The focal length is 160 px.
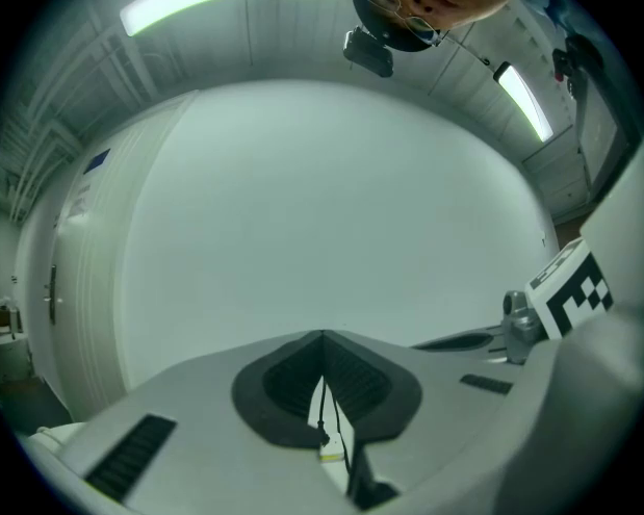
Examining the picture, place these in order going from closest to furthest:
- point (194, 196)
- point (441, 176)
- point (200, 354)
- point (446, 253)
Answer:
point (200, 354), point (194, 196), point (446, 253), point (441, 176)

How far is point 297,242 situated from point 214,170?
31.3cm

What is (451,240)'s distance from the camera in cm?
40.7

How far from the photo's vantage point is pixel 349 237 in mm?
355

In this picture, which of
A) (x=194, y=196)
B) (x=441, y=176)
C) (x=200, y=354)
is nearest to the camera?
(x=200, y=354)

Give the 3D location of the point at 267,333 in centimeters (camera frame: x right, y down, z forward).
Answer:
(-10.9, 15.4, 29.0)

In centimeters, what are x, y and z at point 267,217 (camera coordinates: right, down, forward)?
(-12.2, -8.9, 33.7)

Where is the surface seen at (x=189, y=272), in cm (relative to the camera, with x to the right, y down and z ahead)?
(-29.3, 3.4, 28.8)

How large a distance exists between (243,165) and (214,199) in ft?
0.391

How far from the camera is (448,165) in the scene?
49.9cm

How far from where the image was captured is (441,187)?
45.4 cm

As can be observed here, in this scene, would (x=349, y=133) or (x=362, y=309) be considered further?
(x=349, y=133)

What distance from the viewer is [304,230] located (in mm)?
343

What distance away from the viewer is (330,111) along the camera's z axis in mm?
456

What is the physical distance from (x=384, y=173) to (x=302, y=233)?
314 mm

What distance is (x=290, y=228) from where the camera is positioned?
0.340m

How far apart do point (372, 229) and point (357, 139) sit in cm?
32.4

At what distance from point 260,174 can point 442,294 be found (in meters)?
0.580

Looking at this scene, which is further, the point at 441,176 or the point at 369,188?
the point at 441,176

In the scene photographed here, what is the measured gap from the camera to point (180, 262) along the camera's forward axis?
0.287m

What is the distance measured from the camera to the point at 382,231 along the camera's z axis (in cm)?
37.2

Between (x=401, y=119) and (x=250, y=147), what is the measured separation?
654 millimetres

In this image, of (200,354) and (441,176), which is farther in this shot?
(441,176)
